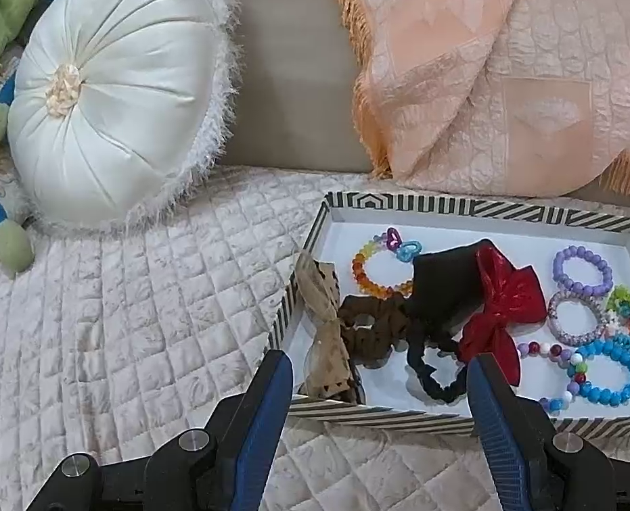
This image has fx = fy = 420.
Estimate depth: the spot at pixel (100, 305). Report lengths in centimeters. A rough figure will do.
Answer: That's 39cm.
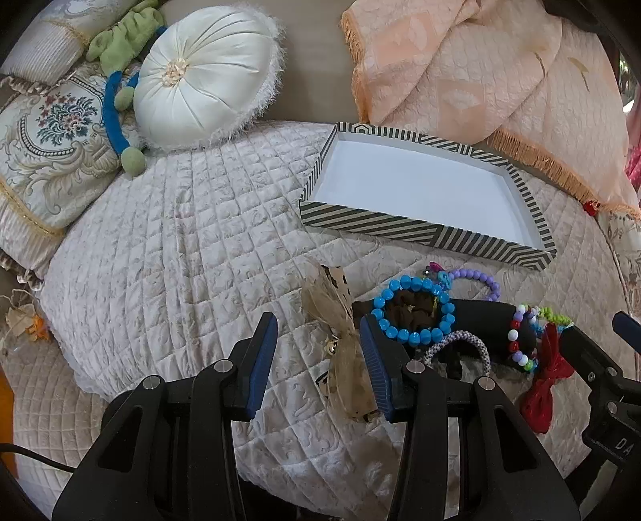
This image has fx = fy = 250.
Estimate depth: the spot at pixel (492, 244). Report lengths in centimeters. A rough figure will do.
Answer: That's 22cm.
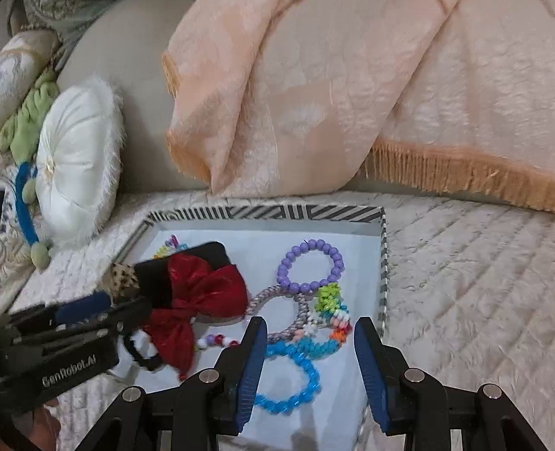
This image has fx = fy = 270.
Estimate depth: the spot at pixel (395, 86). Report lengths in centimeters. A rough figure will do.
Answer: That's 22cm.
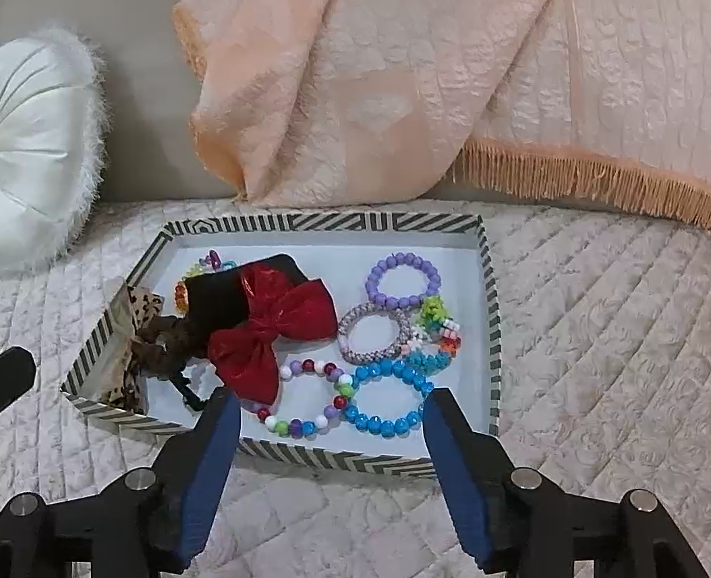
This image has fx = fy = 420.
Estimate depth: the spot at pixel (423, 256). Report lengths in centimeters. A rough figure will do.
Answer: That's 38cm.
